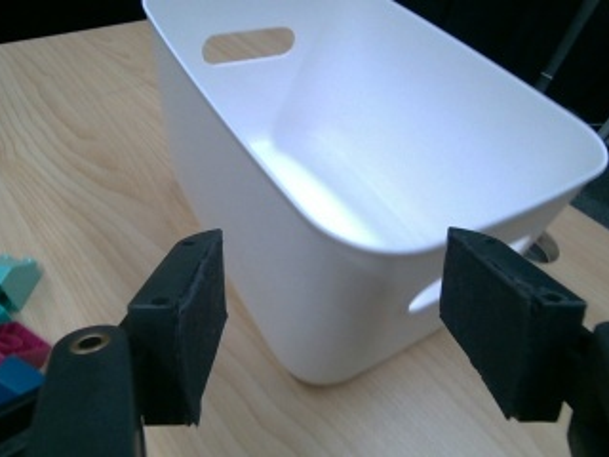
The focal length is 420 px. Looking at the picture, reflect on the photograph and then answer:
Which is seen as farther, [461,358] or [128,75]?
[128,75]

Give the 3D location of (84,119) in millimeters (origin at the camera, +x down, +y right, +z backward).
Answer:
(-107, -215, -400)

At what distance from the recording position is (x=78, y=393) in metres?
0.054

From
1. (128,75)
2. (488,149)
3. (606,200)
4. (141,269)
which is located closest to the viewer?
(488,149)

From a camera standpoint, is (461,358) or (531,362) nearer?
(531,362)

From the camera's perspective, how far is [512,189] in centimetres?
26.1

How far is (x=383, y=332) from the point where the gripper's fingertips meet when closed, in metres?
0.110

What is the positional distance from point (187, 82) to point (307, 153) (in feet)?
0.578

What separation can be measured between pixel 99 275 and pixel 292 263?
0.570 ft

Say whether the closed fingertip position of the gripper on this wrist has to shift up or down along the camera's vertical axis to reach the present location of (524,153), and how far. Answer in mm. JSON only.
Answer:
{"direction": "up", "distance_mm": 52}

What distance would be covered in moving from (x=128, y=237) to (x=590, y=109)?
2183 mm

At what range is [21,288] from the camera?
0.260 m

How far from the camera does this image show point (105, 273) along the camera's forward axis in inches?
11.41

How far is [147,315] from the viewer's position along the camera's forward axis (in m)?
0.066

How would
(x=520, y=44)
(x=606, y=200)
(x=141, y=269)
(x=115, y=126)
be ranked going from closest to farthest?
(x=141, y=269), (x=115, y=126), (x=606, y=200), (x=520, y=44)

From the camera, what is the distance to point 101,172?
1.164 feet

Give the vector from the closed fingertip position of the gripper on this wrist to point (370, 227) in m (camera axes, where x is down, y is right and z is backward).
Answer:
(-0.007, 0.046, -0.227)

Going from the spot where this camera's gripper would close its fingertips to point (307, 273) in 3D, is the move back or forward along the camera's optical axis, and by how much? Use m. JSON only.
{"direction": "forward", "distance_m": 0.065}

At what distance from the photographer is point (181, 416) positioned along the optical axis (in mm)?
71

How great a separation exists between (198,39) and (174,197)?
0.415 ft

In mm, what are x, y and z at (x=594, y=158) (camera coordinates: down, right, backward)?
(-36, 150, -214)

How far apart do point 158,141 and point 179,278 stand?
0.349 metres

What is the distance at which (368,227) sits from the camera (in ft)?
1.114

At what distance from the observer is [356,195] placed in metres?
0.356

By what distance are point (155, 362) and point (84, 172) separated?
33.6cm

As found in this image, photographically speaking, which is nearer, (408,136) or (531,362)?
(531,362)

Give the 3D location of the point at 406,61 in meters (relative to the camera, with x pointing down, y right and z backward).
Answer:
(-0.123, 0.075, -0.306)
